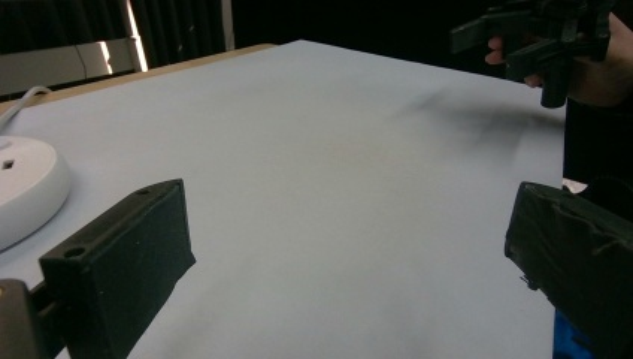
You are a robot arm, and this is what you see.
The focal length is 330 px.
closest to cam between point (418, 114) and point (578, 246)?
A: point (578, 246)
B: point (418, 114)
A
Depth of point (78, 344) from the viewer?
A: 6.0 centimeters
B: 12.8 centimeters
A
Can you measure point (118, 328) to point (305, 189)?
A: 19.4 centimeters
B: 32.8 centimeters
A
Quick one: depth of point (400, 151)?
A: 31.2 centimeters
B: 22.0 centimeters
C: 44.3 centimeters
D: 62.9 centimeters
A
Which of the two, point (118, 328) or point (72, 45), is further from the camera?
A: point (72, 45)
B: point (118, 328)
A
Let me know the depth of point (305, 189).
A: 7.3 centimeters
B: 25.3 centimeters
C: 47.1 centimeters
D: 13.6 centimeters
B
